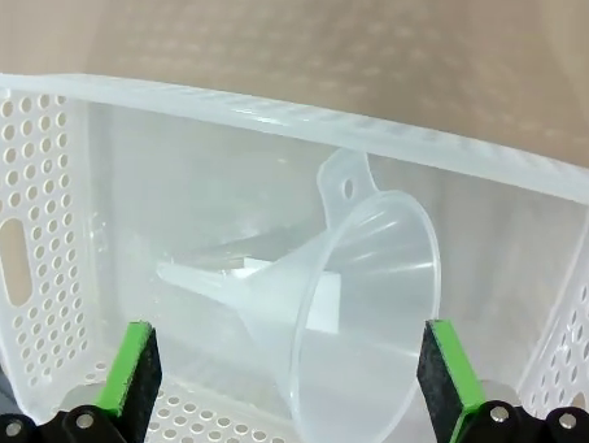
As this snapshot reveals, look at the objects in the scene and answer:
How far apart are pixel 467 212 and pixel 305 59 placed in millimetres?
94

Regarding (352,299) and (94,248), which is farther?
(94,248)

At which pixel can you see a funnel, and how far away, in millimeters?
[370,304], 223 millimeters

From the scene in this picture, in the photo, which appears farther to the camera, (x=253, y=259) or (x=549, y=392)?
(x=253, y=259)

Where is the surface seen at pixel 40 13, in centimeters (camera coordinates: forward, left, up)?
(22.7, 14.7, 12.1)

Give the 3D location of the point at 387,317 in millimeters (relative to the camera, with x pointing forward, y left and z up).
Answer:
(222, -45, -46)

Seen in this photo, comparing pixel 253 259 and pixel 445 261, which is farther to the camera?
pixel 253 259

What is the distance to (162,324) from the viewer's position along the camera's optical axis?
0.28 metres

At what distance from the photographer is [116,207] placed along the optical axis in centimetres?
25.7

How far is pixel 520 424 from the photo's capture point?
9.0 cm

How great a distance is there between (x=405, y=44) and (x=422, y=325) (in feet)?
0.42

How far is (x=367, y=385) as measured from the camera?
9.36 inches

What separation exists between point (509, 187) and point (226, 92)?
0.426ft

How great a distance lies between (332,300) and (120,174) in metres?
0.13

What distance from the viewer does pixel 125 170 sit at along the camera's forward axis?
0.803ft

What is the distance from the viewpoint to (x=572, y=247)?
0.18 meters

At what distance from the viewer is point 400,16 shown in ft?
0.56

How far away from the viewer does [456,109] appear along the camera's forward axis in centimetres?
17.7
